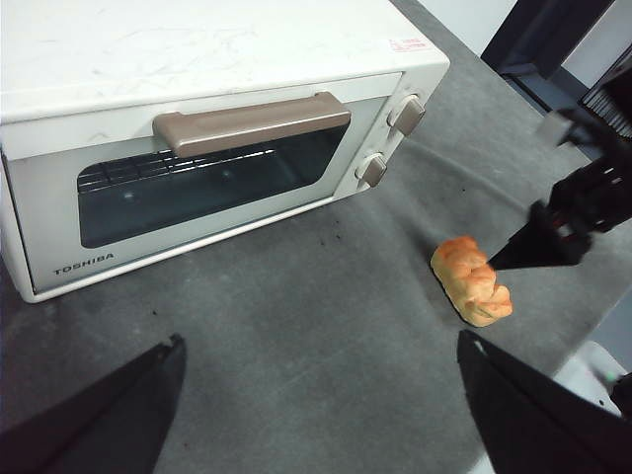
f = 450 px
Query: What is the fingertip distance to the bread?
1) 4 inches 2) 2 inches 3) 8 inches 4) 16 inches
Result: 4) 16 inches
